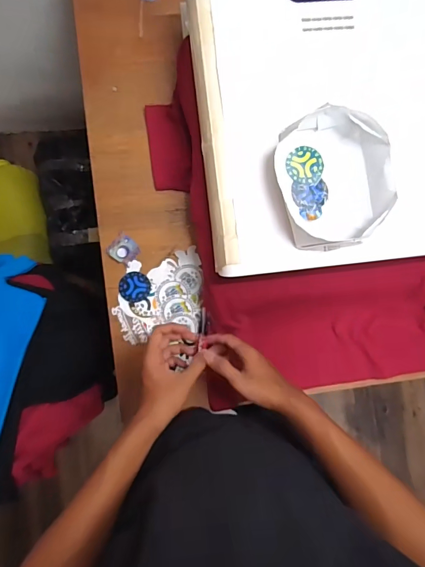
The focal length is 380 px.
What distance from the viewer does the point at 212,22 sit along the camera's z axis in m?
0.569

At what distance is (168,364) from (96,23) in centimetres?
64.2

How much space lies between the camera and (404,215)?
2.020ft

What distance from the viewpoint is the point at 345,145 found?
22.42 inches

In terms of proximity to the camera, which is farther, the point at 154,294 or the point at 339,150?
the point at 154,294

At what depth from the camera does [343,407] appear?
1550mm

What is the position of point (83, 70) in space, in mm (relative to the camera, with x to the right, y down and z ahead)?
(-240, -395, 712)

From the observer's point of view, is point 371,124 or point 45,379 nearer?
point 371,124

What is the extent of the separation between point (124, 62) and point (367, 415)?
4.792 ft

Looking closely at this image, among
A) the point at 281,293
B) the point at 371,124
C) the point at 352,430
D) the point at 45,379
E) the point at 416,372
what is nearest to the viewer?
the point at 371,124

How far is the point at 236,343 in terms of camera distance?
576 mm

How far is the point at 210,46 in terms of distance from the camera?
0.568 m

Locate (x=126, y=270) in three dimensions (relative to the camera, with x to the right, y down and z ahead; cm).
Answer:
(-15.7, -2.3, 69.8)

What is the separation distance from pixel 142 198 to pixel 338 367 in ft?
1.620

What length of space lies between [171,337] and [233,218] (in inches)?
7.96

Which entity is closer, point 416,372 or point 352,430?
point 416,372

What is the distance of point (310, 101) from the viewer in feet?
1.973

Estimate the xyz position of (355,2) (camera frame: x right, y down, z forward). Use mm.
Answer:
(219, -430, 590)

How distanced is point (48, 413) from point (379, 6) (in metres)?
0.983

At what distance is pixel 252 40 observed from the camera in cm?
57.1

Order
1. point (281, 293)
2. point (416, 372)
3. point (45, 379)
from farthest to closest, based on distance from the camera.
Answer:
point (45, 379) > point (416, 372) > point (281, 293)

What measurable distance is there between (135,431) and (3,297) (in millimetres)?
518

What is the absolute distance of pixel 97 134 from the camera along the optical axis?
71.7 cm
